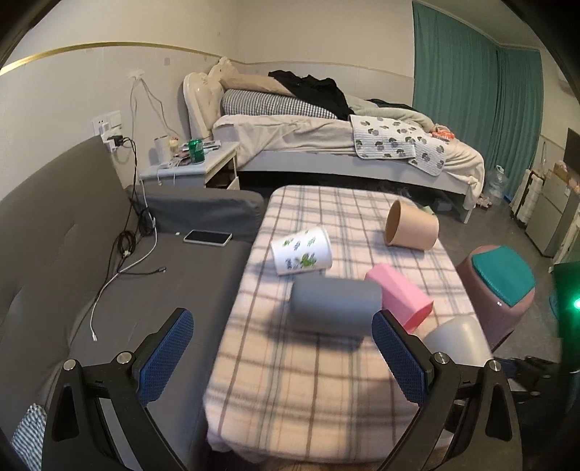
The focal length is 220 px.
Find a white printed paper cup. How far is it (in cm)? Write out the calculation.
Location: (305, 250)
Opposite edges: (274, 258), (330, 245)
Span in the image = √((330 − 274)² + (258 − 245)²) = 57 px
True span ≈ 8.0 cm
Depth = focal length × true span ÷ span in the image = 220 × 8.0 ÷ 57 = 30.9 cm
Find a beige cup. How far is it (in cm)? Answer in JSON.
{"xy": [411, 228], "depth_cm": 34.0}
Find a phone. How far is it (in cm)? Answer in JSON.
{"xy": [206, 237], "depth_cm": 72.8}
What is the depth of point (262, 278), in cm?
33.5
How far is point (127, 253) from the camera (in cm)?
65.5
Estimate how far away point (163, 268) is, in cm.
62.5
